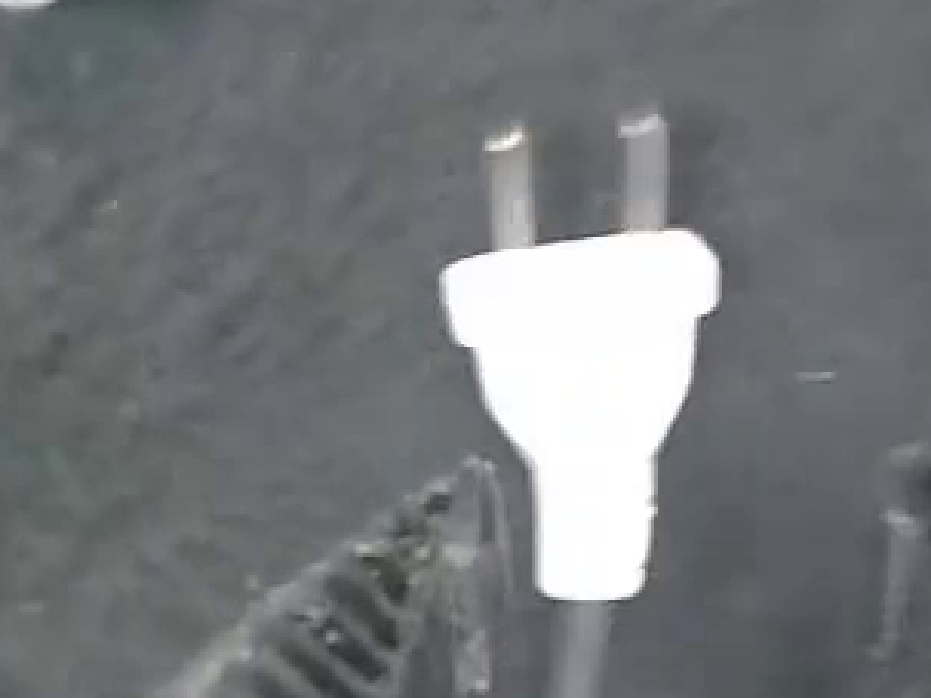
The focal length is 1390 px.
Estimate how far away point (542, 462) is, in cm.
14.3
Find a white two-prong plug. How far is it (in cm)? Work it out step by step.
Position in the image: (579, 330)
Edges: (485, 392), (700, 318)
Size in pixels = sqrt((700 - 485)**2 + (392 - 318)**2) = 227 px
Physical size ~ 2.3 cm
Depth = focal length * physical size / size in pixels = 1390 * 2.3 / 227 = 14.1 cm
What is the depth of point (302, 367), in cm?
14.1
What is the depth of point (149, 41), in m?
0.132
